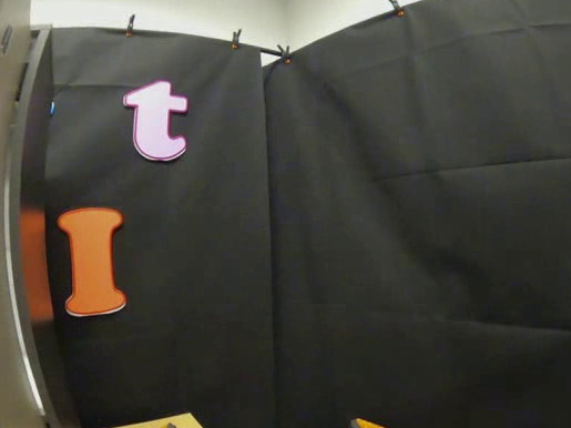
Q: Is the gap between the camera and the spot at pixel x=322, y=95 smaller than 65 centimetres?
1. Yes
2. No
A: 2
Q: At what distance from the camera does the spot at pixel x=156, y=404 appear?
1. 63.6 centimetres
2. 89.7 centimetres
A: 2
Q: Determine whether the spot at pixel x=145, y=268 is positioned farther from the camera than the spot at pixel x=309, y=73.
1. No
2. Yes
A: 1
